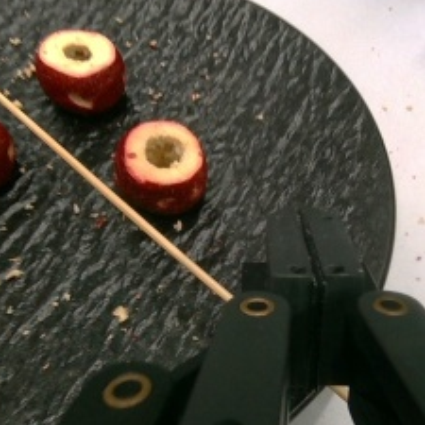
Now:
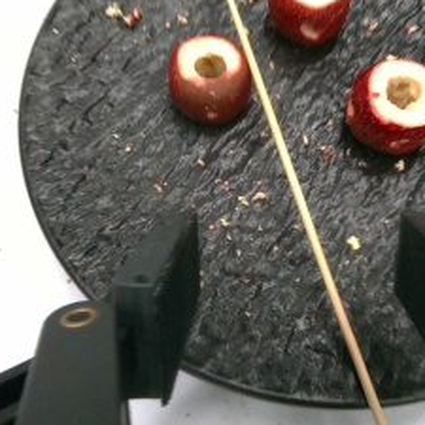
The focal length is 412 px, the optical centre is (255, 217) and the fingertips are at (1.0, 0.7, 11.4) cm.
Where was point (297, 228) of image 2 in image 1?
[57, 305]
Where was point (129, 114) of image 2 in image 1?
out of view
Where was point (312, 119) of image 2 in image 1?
[86, 187]
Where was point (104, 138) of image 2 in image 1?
out of view
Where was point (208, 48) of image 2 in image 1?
out of view
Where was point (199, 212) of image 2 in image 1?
out of view
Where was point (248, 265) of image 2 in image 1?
out of view
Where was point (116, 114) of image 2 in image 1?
out of view
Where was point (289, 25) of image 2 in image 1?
[60, 95]
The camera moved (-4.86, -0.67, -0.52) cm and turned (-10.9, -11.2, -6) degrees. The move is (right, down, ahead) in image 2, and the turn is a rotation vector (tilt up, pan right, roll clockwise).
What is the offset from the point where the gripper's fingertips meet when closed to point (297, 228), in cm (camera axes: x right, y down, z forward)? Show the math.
Same point in image 1: (57, 305)
Lens distortion: small
With the camera's turn undone = (57, 305) rotated by (10.9, 11.2, 6) degrees = (148, 207)
Disparity in x = 148 - 297 = -149 px
Pixels from centre = 148 - 255 = -107 px
Depth = (focal length × move right - pixels from centre × move ahead) / disparity = (412 × (-4.86) - (-107) × (-0.52)) / (-149) = (-2002.32 - 55.64) / (-149) = -2057.96 / (-149) = 13.8 cm
Right of the camera = (x - centre x) × depth / focal length = (297 - 255) × 13.8 / 412 = 1.4 cm
Down from the camera = (y - centre y) × depth / focal length = (228 - 217) × 13.8 / 412 = 0.4 cm
From the fingertips = (right, down, depth) - fingertips = (1.4, 0.4, 13.8) - (1.0, 0.7, 11.4) = (0.4, -0.3, 2.4) cm
If I closed now, would that point be between the fingertips? no
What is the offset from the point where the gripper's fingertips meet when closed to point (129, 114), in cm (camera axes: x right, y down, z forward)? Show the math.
Same point in image 1: out of view, so can't triangulate
Estimated depth ≈ 14.6 cm
Right of the camera = (x - centre x) × depth / focal length = (129 - 255) × 14.6 / 412 = -4.5 cm
Down from the camera = (y - centre y) × depth / focal length = (114 - 217) × 14.6 / 412 = -3.6 cm
From the fingertips = (right, down, depth) - fingertips = (-4.5, -3.6, 14.6) - (1.0, 0.7, 11.4) = (-5.5, -4.3, 3.2) cm
If I closed now, would that point be between the fingertips? no
